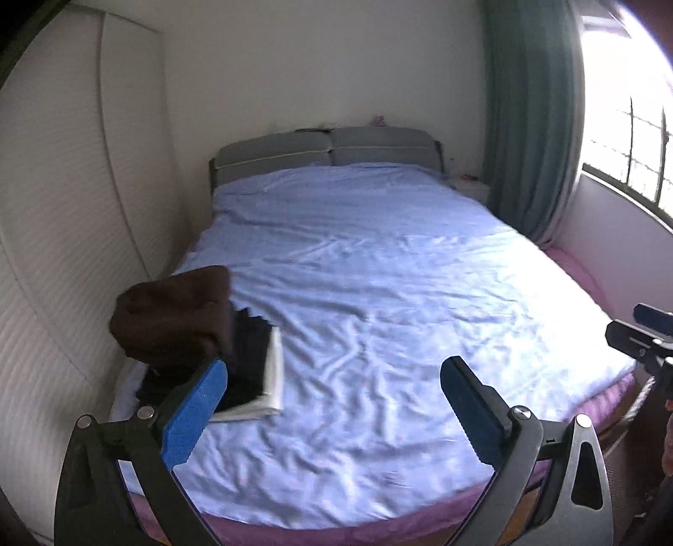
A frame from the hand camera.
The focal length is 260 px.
i need the depth for the point at (451, 455)
A rough figure will do.
approximately 38 cm

From where the camera sits, does the point at (497, 373) lie nearer than the pale blue striped bedsheet located at (378, 294)? (Y/N)
Y

How much distance separates the camera from the point at (454, 455)? A rough figure will do.
approximately 38 cm

Quick one: how much further out is the point at (531, 234) than the point at (254, 216)? A rough figure will do.
approximately 26 cm

Given the point at (469, 232) and the point at (150, 175), return the one farther from the camera.
the point at (150, 175)

How much distance lies between the pale blue striped bedsheet located at (378, 294) and the point at (454, 455), point to point? A rough figure will do.
approximately 49 cm

